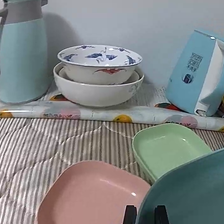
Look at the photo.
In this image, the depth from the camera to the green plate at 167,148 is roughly 348 mm.
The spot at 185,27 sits 468 mm from the camera.
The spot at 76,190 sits 249 mm from the camera.
